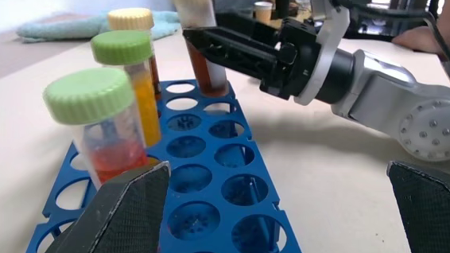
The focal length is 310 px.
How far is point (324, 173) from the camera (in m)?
0.264
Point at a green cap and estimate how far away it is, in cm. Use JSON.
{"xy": [87, 96], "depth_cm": 13.5}
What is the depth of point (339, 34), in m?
0.241
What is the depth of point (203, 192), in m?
0.188
